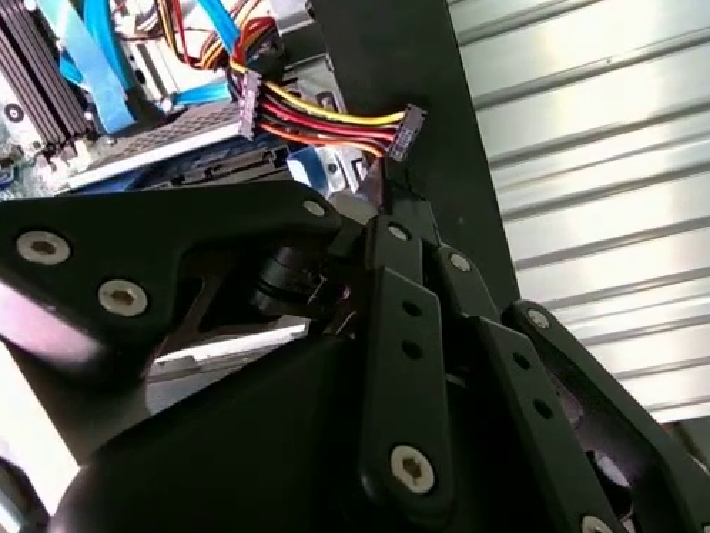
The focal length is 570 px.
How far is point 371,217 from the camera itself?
0.133 meters

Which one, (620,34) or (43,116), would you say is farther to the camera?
(43,116)

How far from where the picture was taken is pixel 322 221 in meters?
0.112

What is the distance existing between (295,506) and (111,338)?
2.9 centimetres

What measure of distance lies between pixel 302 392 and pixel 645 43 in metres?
0.321

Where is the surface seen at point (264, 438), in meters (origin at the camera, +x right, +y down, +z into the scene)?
(-0.011, 0.021, 0.069)

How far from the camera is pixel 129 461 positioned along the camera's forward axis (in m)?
0.059

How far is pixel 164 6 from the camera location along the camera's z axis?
252 mm

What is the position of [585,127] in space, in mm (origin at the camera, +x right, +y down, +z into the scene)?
(140, -85, 339)

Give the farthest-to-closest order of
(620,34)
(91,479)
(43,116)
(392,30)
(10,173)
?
(10,173) → (43,116) → (620,34) → (392,30) → (91,479)

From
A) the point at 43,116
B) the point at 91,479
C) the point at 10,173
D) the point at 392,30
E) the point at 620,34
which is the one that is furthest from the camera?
the point at 10,173

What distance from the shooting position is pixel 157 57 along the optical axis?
328 mm

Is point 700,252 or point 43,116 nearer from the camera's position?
point 43,116

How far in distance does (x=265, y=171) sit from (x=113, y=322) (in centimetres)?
13.9

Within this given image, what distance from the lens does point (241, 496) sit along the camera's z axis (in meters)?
0.062

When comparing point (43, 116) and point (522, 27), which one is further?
point (43, 116)

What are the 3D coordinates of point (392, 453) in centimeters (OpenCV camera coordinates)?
(0.4, 2.2, 6.6)

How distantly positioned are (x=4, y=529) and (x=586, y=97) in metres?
0.645

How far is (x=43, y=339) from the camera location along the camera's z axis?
0.221 feet

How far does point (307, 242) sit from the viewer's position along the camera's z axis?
0.109m

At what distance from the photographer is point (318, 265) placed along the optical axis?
11.4 cm

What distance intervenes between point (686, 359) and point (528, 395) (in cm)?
41.1
